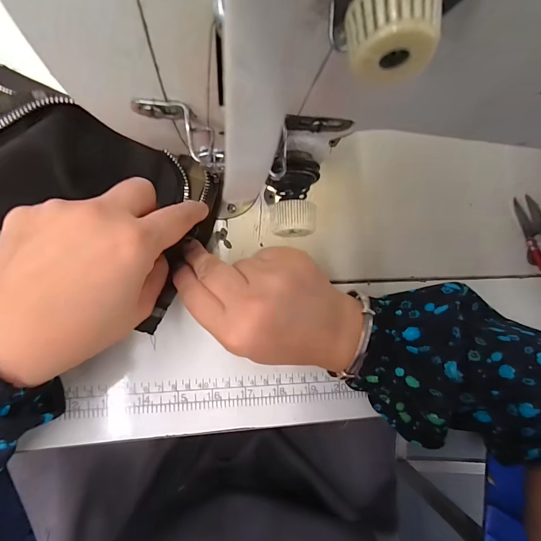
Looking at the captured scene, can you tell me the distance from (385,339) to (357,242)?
3.89 inches

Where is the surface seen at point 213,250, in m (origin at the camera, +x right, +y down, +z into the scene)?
(-0.045, -0.015, 0.261)

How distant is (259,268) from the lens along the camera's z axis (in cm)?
20.6

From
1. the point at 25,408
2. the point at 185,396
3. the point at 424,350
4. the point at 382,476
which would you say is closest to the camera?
the point at 25,408

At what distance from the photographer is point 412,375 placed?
208mm

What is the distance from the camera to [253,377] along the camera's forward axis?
0.254m

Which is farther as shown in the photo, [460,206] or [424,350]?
[460,206]

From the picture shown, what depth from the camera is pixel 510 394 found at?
0.678 feet

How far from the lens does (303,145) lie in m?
0.133

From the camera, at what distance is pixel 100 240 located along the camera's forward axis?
0.560 ft

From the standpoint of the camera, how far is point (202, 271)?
0.713 feet

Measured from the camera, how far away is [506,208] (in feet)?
0.959

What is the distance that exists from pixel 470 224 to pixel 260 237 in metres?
0.193

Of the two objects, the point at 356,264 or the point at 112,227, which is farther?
the point at 356,264

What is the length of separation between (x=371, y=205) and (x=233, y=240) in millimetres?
124

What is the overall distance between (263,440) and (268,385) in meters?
0.201

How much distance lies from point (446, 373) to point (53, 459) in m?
0.401

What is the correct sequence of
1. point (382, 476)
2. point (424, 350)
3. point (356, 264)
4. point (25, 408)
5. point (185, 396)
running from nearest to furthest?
point (25, 408)
point (424, 350)
point (185, 396)
point (356, 264)
point (382, 476)

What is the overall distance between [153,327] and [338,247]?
0.160 metres

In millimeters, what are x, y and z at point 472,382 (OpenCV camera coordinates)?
(137, 76, 214)

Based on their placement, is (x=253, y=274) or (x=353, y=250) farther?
(x=353, y=250)

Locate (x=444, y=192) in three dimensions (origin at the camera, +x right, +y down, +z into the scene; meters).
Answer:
(0.155, -0.069, 0.293)

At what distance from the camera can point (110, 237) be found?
0.172 m
